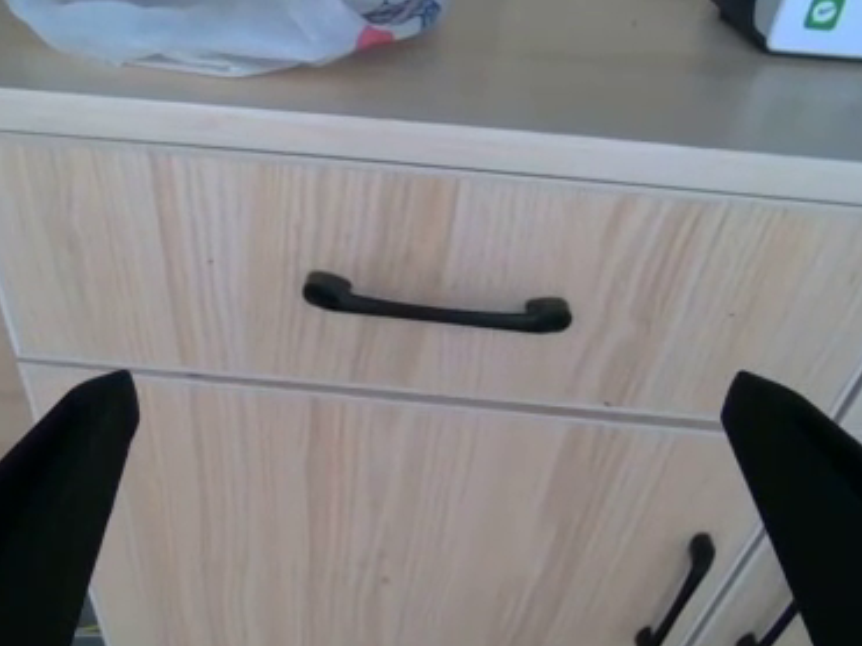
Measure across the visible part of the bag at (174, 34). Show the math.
True size ~ 16.7 cm
Edge pixels: (40, 34), (412, 34)
Apparent size = 412 - 40 = 372 px
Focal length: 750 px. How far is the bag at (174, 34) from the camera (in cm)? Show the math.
Distance = focal length * true size / apparent size = 750 * 16.7 / 372 = 33.7 cm
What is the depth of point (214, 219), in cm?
35.0
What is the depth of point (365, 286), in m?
0.371
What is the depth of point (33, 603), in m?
0.087
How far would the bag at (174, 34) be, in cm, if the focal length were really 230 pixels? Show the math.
Distance = focal length * true size / apparent size = 230 * 16.7 / 372 = 10.3 cm
